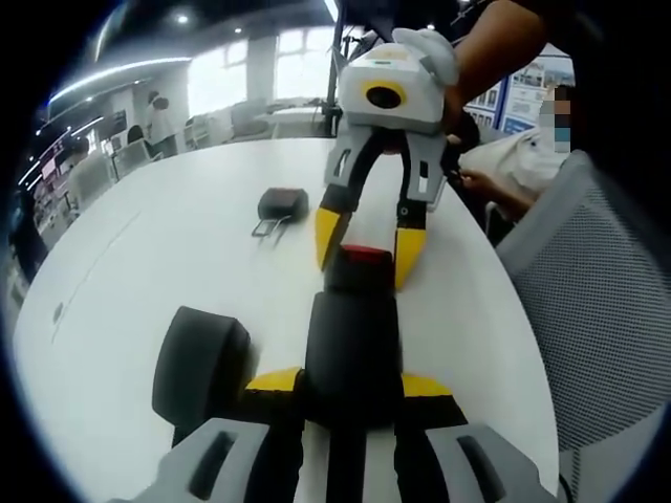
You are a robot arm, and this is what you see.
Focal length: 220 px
(1) distance from camera to the spot at pixel (x=251, y=218)? Reply in plain English.
Solution: 0.243 metres or so.
(2) please estimate depth for the spot at pixel (x=201, y=135)
Reply in plain English.
Solution: About 3.127 metres from the camera.
(3) From the spot at pixel (x=320, y=312), how far is the spot at pixel (x=201, y=135)? Reply in plain English.
Solution: 4.892 metres or so.
(4) Where along the depth axis is the spot at pixel (x=321, y=278), counting from the camera? Reply in plain English.
Solution: 0.183 metres or so.
(5) i need the depth for the spot at pixel (x=225, y=189)
Reply in plain English.
Solution: Close to 0.306 metres.
